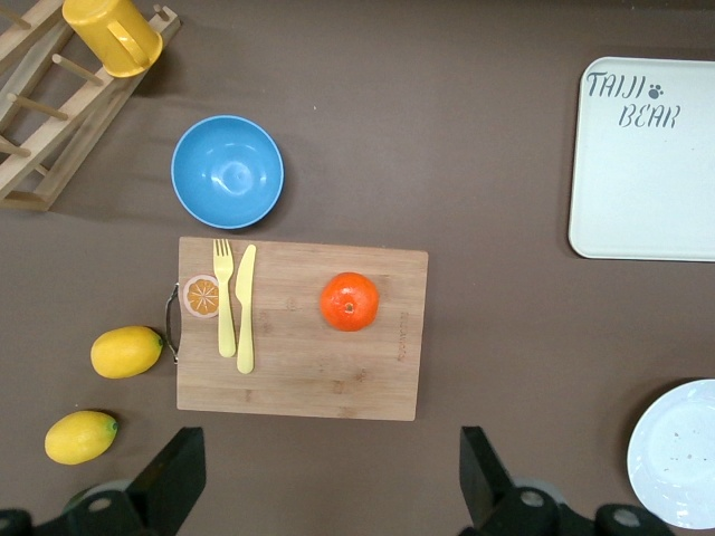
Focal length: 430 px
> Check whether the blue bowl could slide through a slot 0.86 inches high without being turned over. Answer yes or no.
no
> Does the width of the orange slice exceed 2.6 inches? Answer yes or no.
no
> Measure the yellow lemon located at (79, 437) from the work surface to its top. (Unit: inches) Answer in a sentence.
Its top is 2.4 inches up.
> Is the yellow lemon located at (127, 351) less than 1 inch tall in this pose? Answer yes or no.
no
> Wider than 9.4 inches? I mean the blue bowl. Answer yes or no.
no
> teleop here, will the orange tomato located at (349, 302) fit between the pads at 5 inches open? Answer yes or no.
yes
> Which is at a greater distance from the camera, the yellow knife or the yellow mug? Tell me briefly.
the yellow knife
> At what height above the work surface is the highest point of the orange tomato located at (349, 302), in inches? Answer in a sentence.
Its top is 2.9 inches up.
